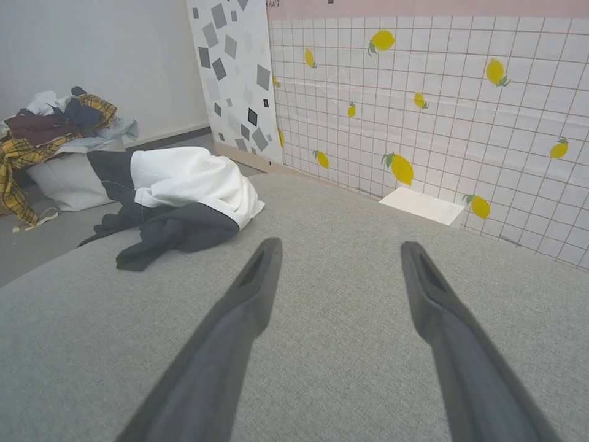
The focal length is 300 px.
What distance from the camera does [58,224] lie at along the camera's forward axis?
1.263m

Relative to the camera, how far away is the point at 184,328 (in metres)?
0.284

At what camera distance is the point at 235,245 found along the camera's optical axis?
15.11 inches

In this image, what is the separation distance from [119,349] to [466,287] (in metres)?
0.327

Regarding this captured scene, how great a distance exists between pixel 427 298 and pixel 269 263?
5.0 centimetres

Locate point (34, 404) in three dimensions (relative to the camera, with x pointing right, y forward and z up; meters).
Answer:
(-0.205, 0.250, -0.145)

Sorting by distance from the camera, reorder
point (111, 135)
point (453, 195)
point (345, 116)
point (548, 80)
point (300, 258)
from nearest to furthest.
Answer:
point (300, 258) → point (548, 80) → point (453, 195) → point (345, 116) → point (111, 135)

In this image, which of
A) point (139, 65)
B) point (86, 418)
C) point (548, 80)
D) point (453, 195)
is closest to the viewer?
point (86, 418)

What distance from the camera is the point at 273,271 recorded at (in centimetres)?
10.1

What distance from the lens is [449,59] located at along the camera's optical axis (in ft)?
2.325

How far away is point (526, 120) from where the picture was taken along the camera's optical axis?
640 millimetres

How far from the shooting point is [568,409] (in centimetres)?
17.8

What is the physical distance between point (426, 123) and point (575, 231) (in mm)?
470

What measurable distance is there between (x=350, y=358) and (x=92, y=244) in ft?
1.295

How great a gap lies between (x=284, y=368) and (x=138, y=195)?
0.891ft

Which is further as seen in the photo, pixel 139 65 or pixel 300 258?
pixel 139 65

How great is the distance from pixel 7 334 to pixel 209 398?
1.236ft

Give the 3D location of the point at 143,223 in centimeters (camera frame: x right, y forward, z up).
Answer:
(-18.3, 38.9, -0.3)

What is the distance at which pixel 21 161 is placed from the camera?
1133 millimetres

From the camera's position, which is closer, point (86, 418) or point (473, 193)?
point (86, 418)

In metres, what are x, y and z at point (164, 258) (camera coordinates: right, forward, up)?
(-0.154, 0.378, -0.045)

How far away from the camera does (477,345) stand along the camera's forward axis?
0.063 meters

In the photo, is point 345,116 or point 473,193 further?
point 345,116
